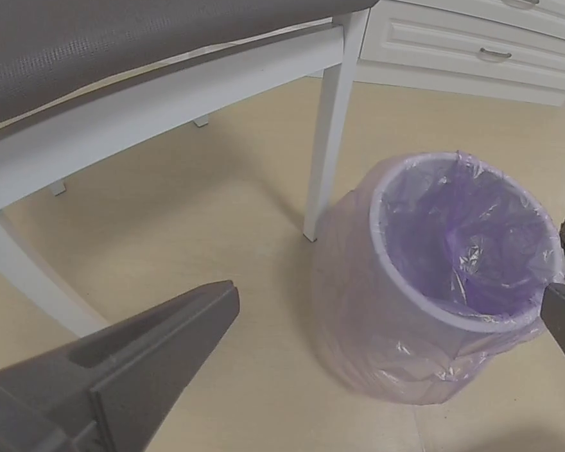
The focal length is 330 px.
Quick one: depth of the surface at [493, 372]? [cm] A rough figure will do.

46 cm, roughly.

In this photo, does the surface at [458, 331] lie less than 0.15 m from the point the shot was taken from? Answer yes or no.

No

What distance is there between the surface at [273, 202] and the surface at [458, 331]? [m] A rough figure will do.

Estimated: 0.43 m.

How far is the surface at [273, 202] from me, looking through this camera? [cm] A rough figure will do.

Around 64 cm.

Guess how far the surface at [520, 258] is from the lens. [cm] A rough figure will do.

Around 34 cm.

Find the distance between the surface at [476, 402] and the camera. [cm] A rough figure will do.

43 cm, roughly.

